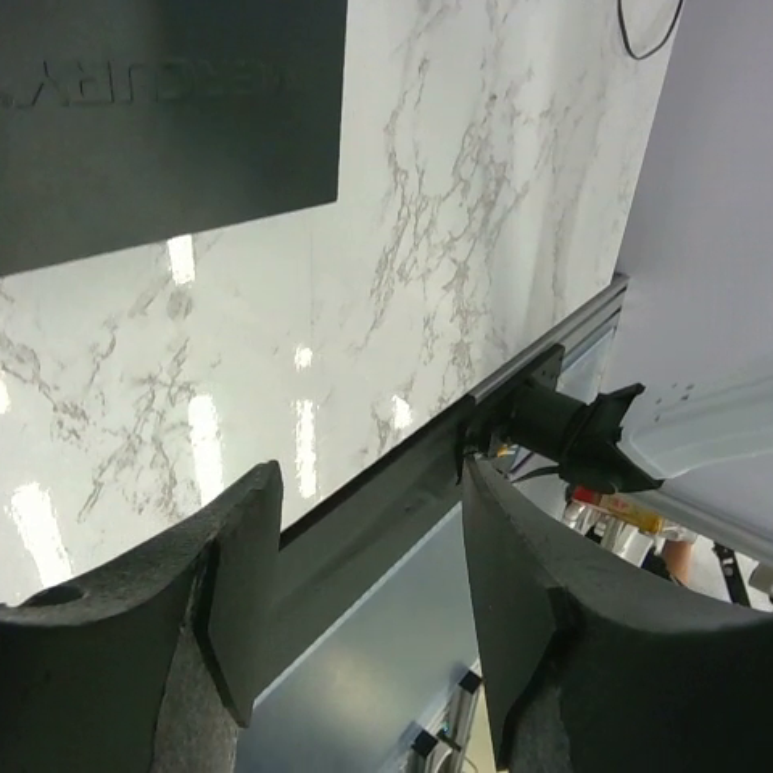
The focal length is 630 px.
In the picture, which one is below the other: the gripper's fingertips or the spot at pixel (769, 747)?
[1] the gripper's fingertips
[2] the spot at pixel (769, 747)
2
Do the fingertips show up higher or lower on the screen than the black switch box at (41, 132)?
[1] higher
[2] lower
2
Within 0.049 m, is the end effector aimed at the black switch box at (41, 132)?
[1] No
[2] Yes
1
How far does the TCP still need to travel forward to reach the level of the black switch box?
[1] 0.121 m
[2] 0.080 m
2
